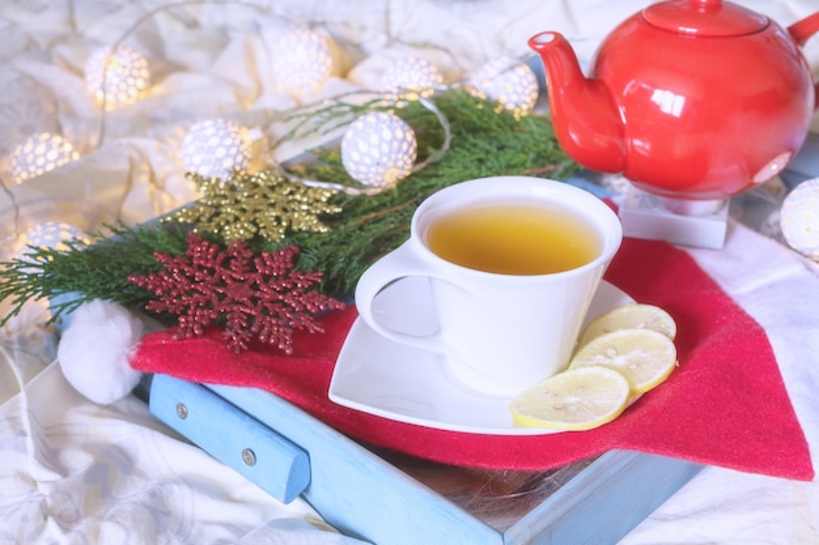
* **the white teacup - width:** 9 centimetres
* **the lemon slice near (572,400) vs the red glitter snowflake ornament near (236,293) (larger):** the red glitter snowflake ornament
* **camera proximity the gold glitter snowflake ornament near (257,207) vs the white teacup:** the white teacup
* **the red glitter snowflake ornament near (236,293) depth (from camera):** 64 centimetres
